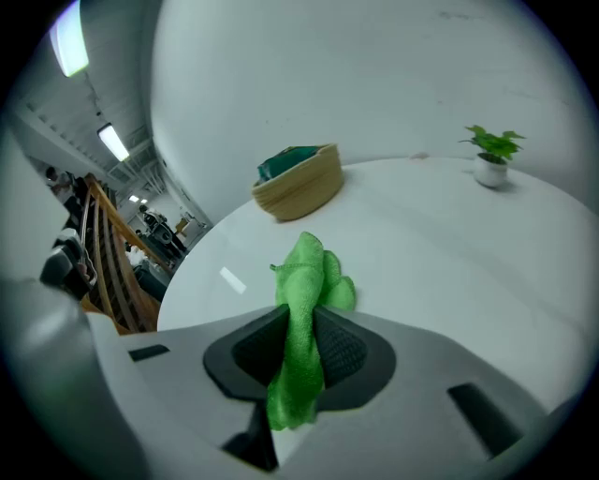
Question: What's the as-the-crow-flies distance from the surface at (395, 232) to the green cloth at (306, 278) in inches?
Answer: roughly 5.0 inches

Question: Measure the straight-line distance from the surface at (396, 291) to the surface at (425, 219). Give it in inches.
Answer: roughly 4.2 inches

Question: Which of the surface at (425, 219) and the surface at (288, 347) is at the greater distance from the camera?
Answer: the surface at (425, 219)

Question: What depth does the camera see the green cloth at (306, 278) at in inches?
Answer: roughly 4.5 inches

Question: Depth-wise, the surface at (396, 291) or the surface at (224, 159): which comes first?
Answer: the surface at (396, 291)

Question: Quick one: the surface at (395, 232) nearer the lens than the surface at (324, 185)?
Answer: yep

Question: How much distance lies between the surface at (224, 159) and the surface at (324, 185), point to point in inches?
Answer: roughly 33.5 inches

